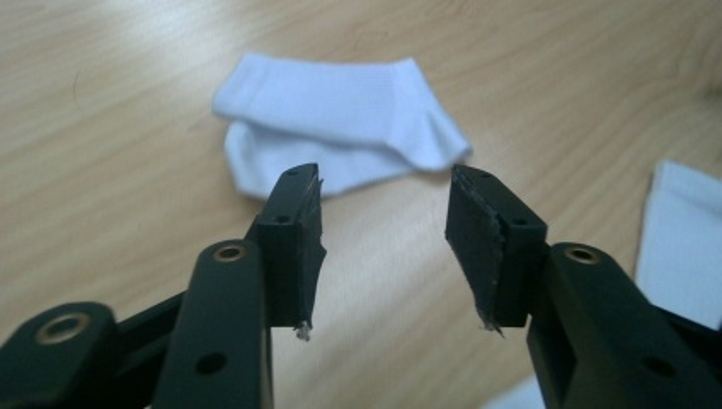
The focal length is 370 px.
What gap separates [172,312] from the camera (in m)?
0.072

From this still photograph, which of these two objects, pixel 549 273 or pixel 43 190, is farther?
pixel 43 190

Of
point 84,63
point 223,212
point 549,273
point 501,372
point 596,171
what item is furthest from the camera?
point 84,63

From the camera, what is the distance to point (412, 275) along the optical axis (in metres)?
0.186

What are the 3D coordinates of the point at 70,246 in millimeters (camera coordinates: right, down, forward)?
(-146, 22, 185)

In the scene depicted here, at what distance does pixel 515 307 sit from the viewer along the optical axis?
83 mm

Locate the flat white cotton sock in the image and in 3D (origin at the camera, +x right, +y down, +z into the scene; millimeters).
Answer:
(680, 247), at (168, 23, 192)

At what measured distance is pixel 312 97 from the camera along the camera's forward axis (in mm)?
226

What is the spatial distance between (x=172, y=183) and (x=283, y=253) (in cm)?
15.4

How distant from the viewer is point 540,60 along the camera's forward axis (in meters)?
0.271

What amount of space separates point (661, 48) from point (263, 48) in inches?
12.02

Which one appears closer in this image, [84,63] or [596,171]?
[596,171]

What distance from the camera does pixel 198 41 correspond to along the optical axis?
10.40 inches

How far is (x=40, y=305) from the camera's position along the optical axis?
170 mm

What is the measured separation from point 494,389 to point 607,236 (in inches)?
4.24

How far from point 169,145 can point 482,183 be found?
7.54 inches

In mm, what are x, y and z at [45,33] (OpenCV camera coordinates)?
(-223, -121, 260)

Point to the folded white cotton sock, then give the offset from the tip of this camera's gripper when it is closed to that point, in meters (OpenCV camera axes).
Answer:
[341,120], offset (-0.021, -0.056, 0.107)

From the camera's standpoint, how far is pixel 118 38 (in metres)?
0.262
